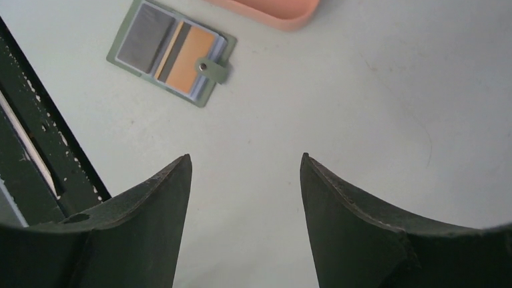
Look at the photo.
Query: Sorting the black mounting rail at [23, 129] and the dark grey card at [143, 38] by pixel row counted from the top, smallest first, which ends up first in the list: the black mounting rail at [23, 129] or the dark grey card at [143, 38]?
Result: the dark grey card
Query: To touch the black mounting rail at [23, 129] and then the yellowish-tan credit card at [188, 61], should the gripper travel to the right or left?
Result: right
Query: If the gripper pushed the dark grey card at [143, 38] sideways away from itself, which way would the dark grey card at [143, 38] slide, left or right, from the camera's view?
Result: left
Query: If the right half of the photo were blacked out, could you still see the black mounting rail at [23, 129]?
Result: yes
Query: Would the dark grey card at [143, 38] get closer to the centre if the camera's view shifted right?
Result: no
